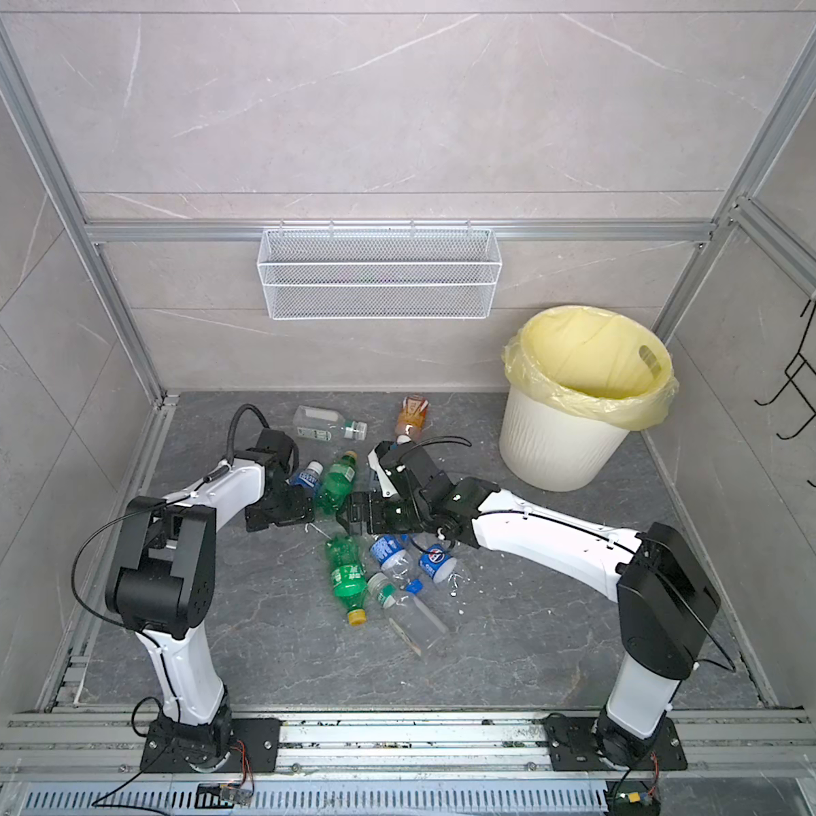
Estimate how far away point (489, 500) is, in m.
0.613
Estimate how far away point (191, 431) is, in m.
1.166
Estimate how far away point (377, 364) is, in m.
1.202
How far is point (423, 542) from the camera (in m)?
0.938
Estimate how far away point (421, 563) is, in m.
0.900
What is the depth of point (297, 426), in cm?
112.1
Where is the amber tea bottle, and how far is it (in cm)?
(413, 409), 112.2 cm
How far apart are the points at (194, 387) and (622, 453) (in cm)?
104.1
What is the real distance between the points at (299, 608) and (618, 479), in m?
0.726
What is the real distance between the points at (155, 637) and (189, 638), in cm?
3.6
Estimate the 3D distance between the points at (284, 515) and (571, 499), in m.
0.595
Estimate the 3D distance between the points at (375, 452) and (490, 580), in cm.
34.3
